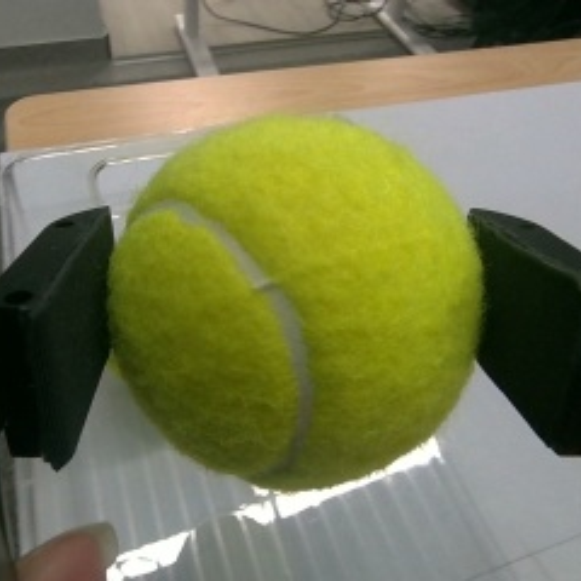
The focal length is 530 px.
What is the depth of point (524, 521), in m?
0.21
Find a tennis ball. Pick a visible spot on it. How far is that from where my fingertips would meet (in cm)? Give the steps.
Where the fingertips would meet: pixel (277, 267), depth: about 10.8 cm
Tennis ball: pixel (294, 277), depth: about 7.9 cm
Ahead = object depth - fingertip depth = 7.9 - 10.8 = -2.9 cm
Right of the fingertips: about 0.1 cm
Down from the fingertips: about 0.3 cm
Total distance = sqrt(ahead^2 + right^2 + down^2) = sqrt((-2.9)^2 + 0.1^2 + 0.3^2) = 2.9 cm
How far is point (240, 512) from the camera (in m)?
0.20
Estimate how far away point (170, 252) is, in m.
0.09
